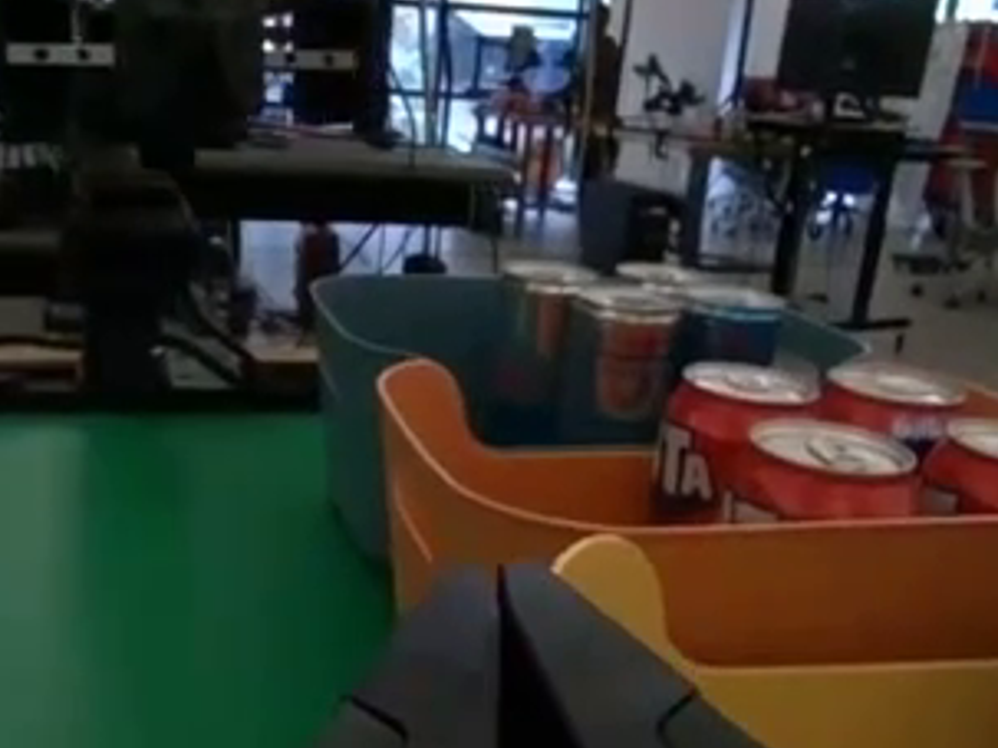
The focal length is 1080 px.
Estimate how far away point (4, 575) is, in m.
0.502
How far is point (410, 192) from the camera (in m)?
1.110
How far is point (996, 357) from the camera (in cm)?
454.7
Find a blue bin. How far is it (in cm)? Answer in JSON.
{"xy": [393, 317], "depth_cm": 57.3}
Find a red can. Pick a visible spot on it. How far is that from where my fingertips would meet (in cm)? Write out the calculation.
Where the fingertips would meet: at (468, 610), depth ≈ 10.9 cm
Red can: at (831, 472), depth ≈ 34.5 cm
Ahead = object depth - fingertip depth = 34.5 - 10.9 = 23.6 cm
Right of the fingertips ≈ 13.9 cm
Down from the fingertips ≈ -0.4 cm
Straight-line distance = sqrt(ahead^2 + right^2 + down^2) = sqrt(23.6^2 + 13.9^2 + (-0.4)^2) = 27.4 cm
